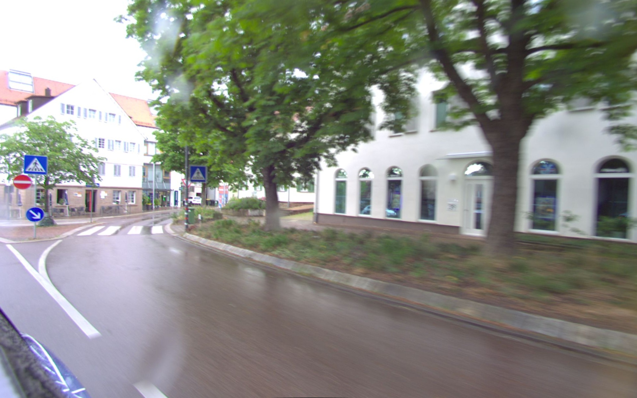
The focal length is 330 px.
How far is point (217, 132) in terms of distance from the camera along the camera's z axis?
49.6 feet

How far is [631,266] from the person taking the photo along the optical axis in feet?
15.4

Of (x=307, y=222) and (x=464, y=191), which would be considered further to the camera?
(x=307, y=222)

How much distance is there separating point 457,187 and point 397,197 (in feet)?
9.50

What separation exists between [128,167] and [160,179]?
43.2ft

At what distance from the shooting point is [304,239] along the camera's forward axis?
10.2 meters

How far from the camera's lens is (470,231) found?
12869mm

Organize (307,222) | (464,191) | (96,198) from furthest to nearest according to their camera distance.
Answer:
1. (96,198)
2. (307,222)
3. (464,191)

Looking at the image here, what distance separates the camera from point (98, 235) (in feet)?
50.5

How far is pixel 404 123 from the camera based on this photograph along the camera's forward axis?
1006 centimetres

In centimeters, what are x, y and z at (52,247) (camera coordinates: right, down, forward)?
(-878, 161, 1112)

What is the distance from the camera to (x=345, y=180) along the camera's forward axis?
17735 mm

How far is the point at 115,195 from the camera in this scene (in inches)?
1390

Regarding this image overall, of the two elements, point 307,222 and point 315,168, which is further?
point 307,222

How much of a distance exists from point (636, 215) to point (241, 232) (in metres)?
12.0

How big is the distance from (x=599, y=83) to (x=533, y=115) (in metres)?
2.62

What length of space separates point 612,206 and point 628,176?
93 cm

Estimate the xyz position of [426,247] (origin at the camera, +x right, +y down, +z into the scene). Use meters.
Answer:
(2.51, 1.08, 7.36)

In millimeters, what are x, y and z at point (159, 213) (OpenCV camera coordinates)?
(-17760, 1795, 38122)

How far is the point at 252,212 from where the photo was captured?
90.8ft

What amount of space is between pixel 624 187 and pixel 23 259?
54.8 feet

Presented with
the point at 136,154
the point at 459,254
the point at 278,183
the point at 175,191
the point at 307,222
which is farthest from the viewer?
the point at 175,191
